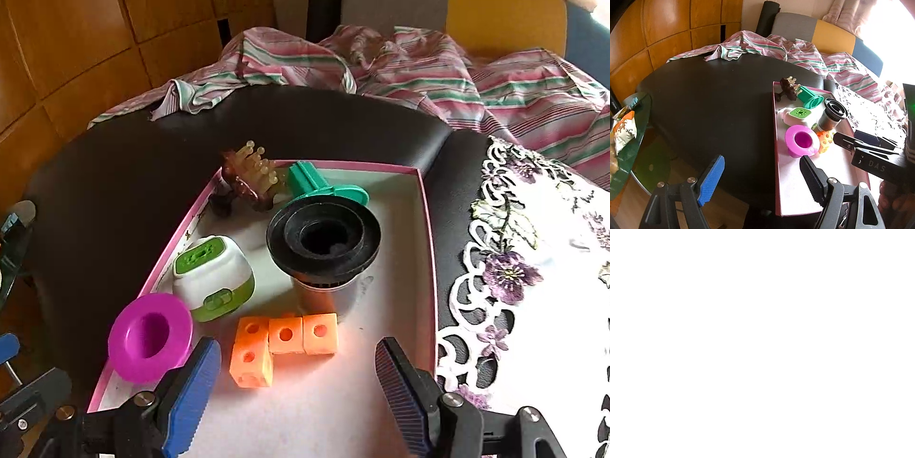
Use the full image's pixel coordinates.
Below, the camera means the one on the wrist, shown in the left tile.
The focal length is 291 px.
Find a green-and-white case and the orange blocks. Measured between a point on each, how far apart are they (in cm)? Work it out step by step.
Green-and-white case: pixel (214, 276), depth ~ 16.1 cm
Orange blocks: pixel (282, 343), depth ~ 16.1 cm
Difference in the image plane ~ 5.5 cm
Depth difference = 16.1 - 16.1 = 0.0 cm
Distance = sqrt(difference in the image plane**2 + depth difference**2) = sqrt(5.5**2 + 0.0**2) = 5.5 cm
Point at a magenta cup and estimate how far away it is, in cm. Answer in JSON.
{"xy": [148, 336], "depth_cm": 15.5}
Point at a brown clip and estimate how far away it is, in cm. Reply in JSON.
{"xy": [249, 178], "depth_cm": 22.5}
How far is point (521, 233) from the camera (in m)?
0.214
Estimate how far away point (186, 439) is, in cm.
7.1
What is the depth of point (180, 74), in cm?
88.6
